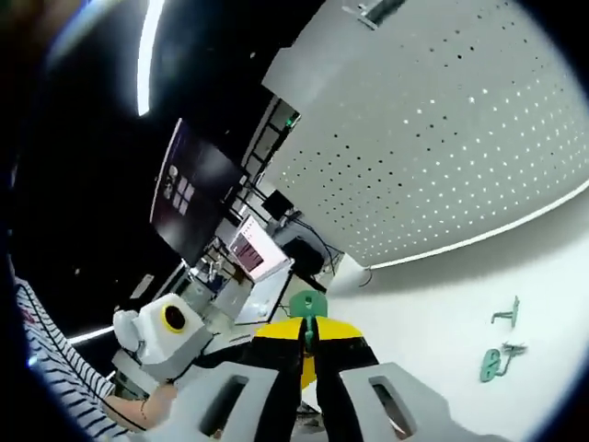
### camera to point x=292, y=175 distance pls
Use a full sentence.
From the lens, point x=292, y=175 is about 40.4cm away.

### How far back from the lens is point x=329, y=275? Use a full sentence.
The camera sees point x=329, y=275 at a depth of 234.8cm.

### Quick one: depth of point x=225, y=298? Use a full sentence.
The depth of point x=225, y=298 is 389.7cm.

